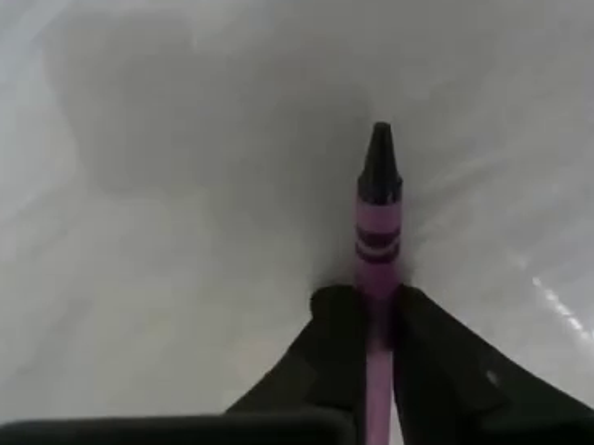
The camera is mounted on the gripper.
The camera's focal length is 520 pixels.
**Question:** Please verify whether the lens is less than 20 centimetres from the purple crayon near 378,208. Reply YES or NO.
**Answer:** YES

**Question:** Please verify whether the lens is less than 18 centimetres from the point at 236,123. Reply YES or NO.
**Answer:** YES

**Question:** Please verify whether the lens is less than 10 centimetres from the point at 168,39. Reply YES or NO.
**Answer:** YES

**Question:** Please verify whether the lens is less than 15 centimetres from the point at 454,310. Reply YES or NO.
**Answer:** YES

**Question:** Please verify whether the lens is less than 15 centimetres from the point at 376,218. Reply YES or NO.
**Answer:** YES

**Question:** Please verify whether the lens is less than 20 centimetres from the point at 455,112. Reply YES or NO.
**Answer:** YES

